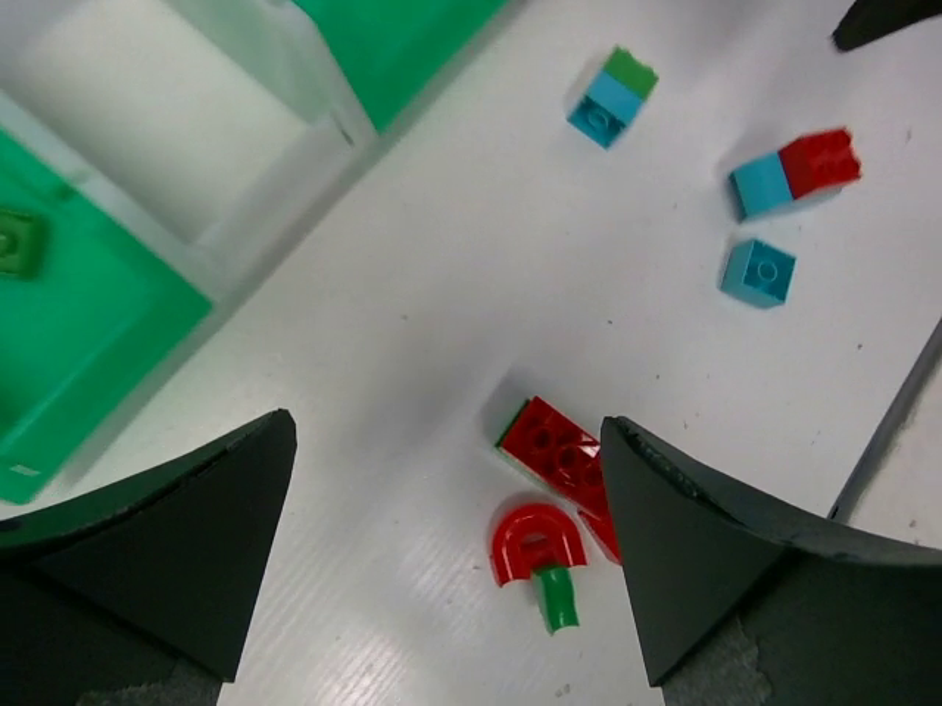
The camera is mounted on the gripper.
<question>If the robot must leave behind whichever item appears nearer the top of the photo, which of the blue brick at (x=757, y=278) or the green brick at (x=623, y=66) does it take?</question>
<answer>the blue brick</answer>
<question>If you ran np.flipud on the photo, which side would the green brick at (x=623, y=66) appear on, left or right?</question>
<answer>right</answer>
